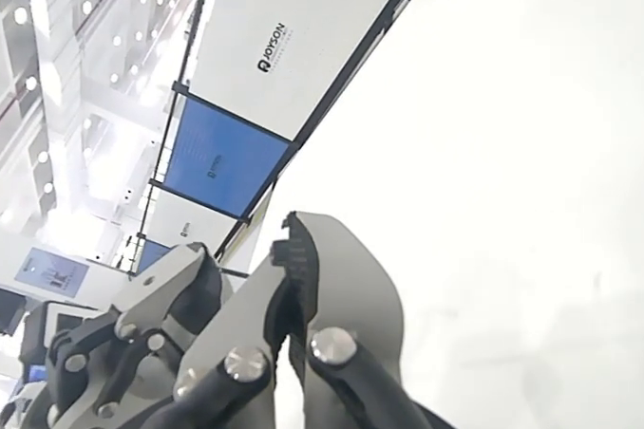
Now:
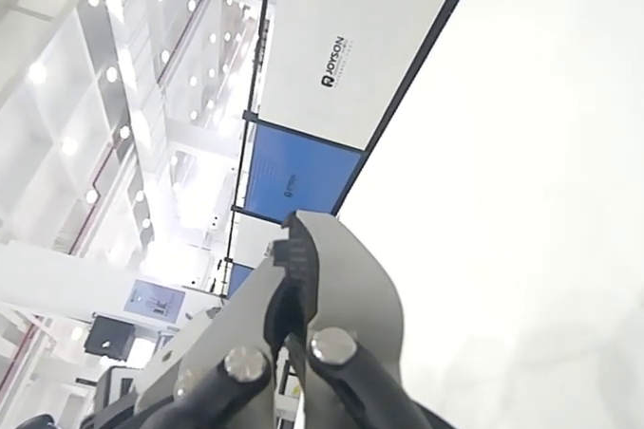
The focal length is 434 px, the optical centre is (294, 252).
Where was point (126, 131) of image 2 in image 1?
[33, 82]
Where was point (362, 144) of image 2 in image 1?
[291, 135]
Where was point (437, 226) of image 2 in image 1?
[375, 205]
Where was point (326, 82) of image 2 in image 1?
[262, 66]
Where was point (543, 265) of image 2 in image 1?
[471, 236]
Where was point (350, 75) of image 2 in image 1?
[287, 64]
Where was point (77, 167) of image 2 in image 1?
out of view
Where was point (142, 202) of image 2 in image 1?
[46, 164]
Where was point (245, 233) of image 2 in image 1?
[162, 210]
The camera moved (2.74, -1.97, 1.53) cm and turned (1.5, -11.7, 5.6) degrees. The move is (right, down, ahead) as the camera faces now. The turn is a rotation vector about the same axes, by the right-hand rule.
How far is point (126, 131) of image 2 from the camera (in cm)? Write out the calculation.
In image 1: (33, 82)
Lens distortion: too large to triangulate
Depth by eye ~ 675.3 cm
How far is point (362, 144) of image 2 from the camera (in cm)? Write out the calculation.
In image 1: (291, 135)
Lens distortion: small
With the camera's turn undone = (291, 135) rotated by (-1.5, 11.7, -5.6) degrees = (369, 142)
Parallax in x = 369 - 362 = 7 px, too small to triangulate
Depth by eye ~ 312.2 cm
